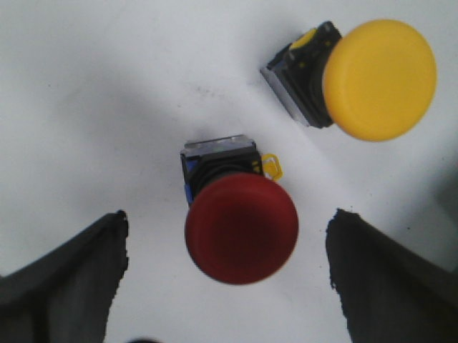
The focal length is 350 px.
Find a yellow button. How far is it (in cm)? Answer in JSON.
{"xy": [379, 78], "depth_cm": 11.1}
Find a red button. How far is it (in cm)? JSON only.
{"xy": [242, 223], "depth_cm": 11.4}
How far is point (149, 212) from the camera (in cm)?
18.7
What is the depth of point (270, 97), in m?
0.18
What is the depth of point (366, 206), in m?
0.21
